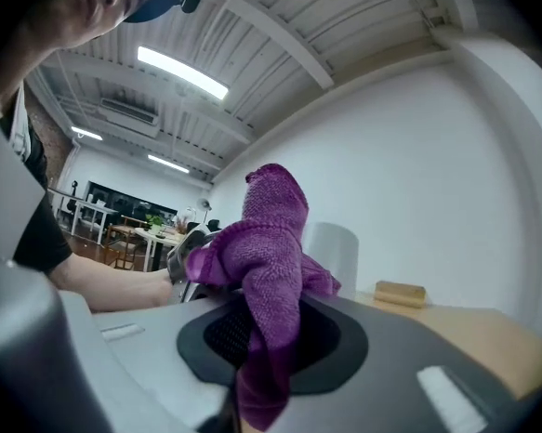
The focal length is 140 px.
sensor-to-point <165, 191> distance - 3.6m
distance from camera to point <289, 136> - 1.6m
depth to point <297, 89> - 1.4m
camera range to point <380, 253> - 0.6m
point <151, 219> z-depth - 1.3m
line length point <290, 334> to point <380, 184> - 1.0m
point <290, 334>-to-point <380, 184> depth gap - 0.6m
